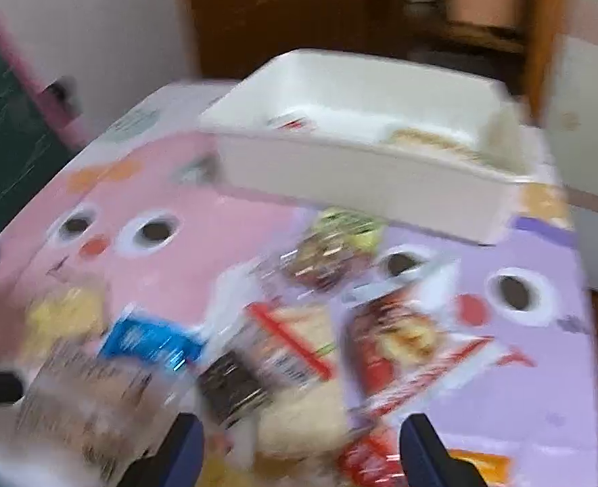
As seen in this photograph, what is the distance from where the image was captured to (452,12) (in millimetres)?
935

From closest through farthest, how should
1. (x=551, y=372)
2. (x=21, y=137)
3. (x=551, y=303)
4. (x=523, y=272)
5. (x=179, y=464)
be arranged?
(x=179, y=464) → (x=551, y=372) → (x=551, y=303) → (x=523, y=272) → (x=21, y=137)

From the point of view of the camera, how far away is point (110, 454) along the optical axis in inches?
8.14

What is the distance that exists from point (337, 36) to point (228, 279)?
1.452 meters

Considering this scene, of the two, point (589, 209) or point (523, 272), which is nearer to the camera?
point (523, 272)

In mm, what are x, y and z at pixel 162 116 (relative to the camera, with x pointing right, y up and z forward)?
(-214, 207, 615)

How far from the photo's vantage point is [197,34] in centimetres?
163.3

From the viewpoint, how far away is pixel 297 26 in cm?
151.4

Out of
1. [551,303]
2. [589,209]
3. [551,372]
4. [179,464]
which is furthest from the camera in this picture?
[589,209]

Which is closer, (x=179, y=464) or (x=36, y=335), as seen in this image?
(x=179, y=464)

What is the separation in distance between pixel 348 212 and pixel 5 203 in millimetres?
647

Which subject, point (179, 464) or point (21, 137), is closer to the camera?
point (179, 464)

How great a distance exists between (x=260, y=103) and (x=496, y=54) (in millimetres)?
1007

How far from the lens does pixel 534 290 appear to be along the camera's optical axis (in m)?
0.325

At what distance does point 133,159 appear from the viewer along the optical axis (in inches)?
20.51

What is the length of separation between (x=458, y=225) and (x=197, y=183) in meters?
0.284

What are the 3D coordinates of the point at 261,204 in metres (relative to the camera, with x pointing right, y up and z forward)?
(-0.038, 0.041, 0.423)

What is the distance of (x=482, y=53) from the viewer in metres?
1.267

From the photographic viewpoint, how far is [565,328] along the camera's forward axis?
294mm

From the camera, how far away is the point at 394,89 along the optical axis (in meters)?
0.526

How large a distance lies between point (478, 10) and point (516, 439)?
1043 millimetres

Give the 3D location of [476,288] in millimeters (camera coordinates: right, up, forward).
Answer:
(152, -34, 330)

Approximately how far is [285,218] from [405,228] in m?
0.116
